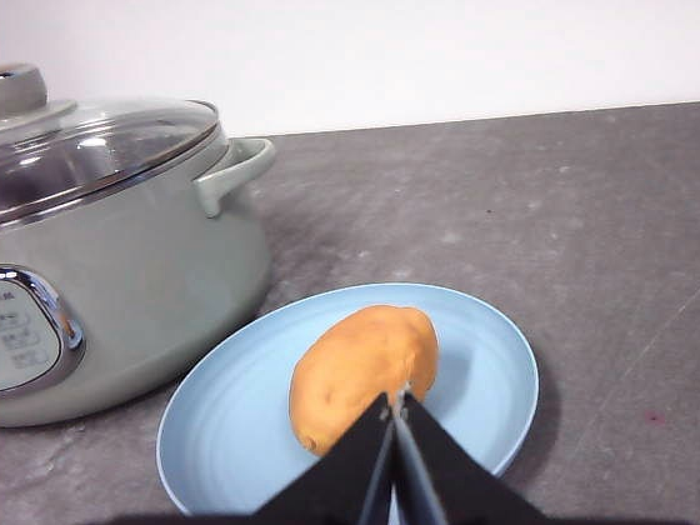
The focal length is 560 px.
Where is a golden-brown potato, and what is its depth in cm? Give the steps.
Pixel: (364, 371)
Opposite edges: (289, 411), (433, 329)
Apparent size = √((433 - 289)² + (411 - 329)²) = 166 px
Physical size ≈ 8.4 cm
Distance = focal length · physical size / apparent size = 560 · 8.4 / 166 = 28.3 cm
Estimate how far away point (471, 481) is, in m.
0.089
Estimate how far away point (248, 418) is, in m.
0.320
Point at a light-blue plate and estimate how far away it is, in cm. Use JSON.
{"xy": [229, 426], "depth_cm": 31.6}
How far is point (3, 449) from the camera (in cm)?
34.1
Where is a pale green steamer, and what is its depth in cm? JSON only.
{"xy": [123, 300], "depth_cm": 31.2}
